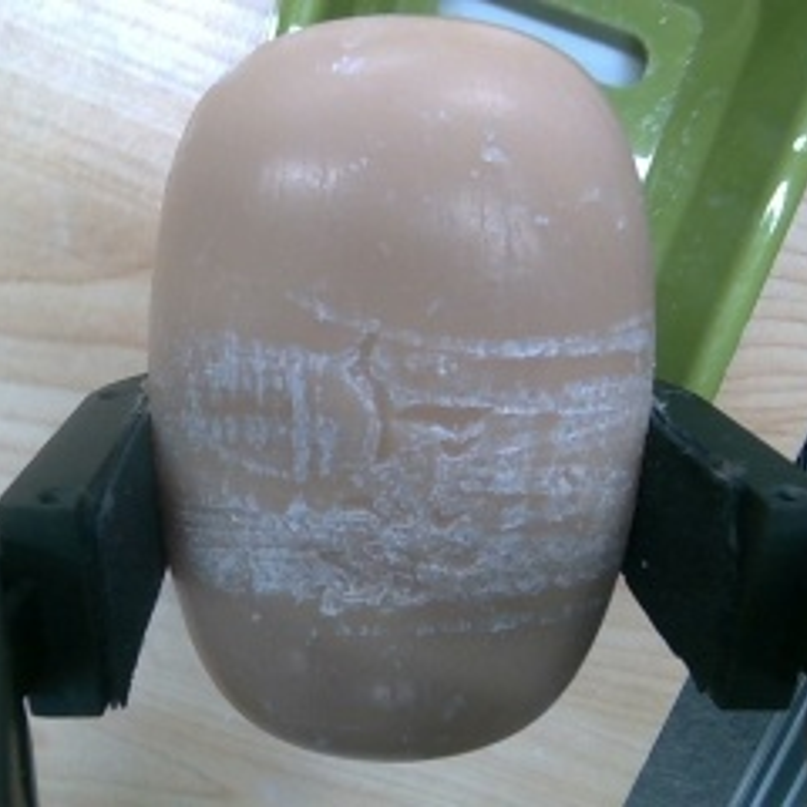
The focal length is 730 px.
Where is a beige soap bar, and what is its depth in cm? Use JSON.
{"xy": [401, 314], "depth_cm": 6.8}
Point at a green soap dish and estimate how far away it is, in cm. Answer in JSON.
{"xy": [731, 95], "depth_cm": 14.1}
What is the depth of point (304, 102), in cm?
6.7
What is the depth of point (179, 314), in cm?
7.5
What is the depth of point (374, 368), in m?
0.070
